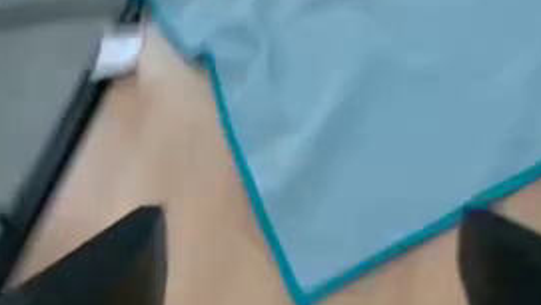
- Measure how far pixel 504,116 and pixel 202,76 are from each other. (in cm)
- 19.7 cm
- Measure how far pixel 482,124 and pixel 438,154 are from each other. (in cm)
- 2.9 cm
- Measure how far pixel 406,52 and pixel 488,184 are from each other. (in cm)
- 10.9 cm
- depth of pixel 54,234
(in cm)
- 38.3 cm
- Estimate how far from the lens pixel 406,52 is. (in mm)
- 392 mm
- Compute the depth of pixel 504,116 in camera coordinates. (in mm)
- 339 mm
